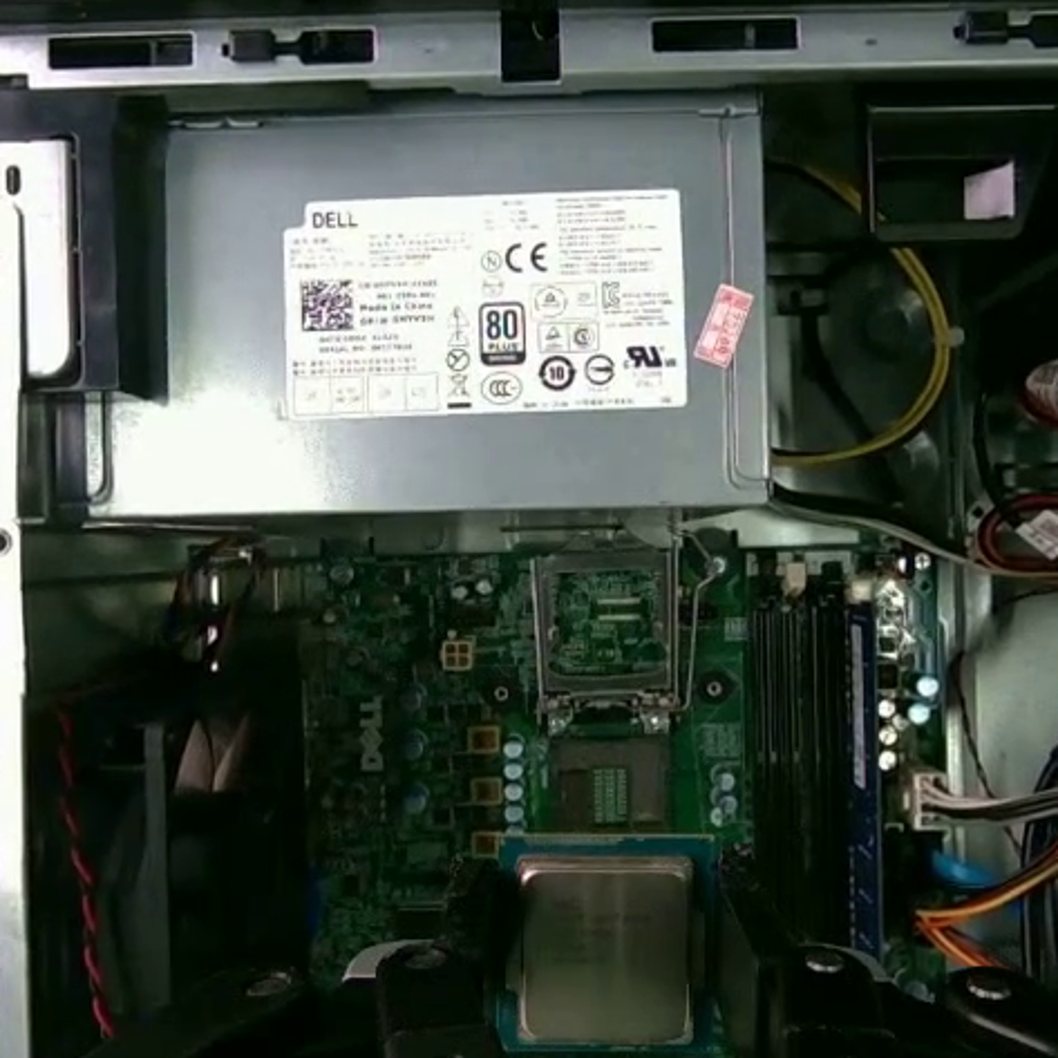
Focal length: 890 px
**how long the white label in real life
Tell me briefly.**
Roughly 7.8 centimeters.

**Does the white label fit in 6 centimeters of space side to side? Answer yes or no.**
yes

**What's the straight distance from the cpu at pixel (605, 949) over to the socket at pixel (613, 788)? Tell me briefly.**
Roughly 16.6 centimeters.

